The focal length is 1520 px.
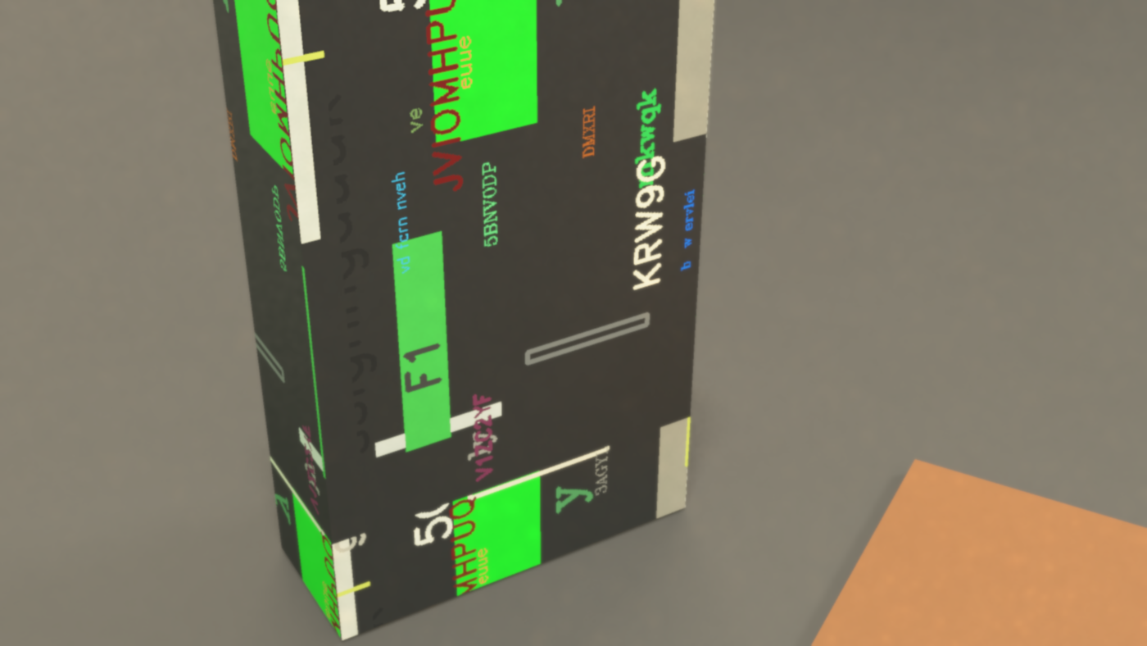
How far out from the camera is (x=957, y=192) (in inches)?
21.08

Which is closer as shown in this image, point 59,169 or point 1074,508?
point 1074,508

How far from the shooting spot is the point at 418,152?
0.966 feet

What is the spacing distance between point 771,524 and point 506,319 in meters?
0.099

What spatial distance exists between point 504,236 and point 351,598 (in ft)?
0.298

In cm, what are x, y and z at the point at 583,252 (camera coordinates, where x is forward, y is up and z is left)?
(32.8, 1.5, -0.2)

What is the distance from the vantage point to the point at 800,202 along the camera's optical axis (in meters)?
0.528

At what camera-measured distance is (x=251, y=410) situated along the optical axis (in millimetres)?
422

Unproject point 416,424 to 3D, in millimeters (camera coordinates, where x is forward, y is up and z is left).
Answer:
(327, -22, 34)

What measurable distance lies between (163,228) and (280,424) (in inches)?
7.54

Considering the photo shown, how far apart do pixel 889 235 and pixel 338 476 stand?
0.250 m

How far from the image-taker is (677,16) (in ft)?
1.022

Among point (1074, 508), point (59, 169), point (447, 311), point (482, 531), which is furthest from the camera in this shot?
point (59, 169)

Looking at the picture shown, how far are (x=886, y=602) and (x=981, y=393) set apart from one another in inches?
3.93

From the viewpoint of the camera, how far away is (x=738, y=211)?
523 millimetres

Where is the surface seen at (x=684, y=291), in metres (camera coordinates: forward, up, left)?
(0.350, 0.007, -0.025)

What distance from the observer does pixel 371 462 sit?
32.5 centimetres

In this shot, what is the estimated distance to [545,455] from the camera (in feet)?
1.152

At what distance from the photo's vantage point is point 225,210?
0.521m

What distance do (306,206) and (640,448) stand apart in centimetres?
11.6

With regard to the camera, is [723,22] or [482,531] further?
[723,22]

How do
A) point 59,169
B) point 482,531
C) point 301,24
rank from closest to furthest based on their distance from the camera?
point 301,24 → point 482,531 → point 59,169

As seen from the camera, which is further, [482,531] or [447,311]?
[482,531]
